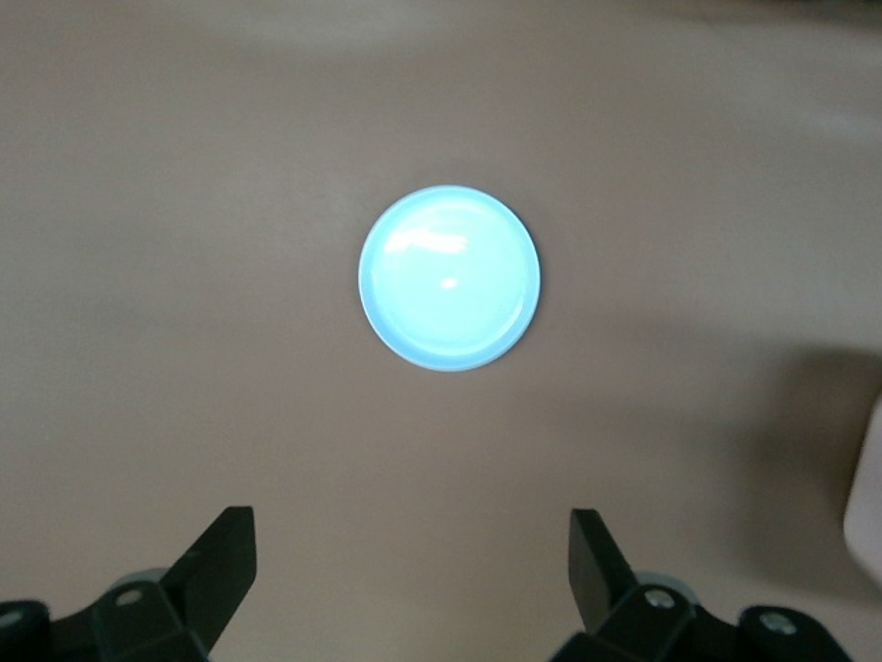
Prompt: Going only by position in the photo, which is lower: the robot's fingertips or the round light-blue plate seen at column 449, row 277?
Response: The robot's fingertips

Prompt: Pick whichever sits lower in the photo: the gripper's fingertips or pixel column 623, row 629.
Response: Pixel column 623, row 629

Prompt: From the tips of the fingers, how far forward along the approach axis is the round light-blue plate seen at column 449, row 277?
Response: Around 0.401 meters

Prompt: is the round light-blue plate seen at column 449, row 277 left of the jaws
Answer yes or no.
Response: No

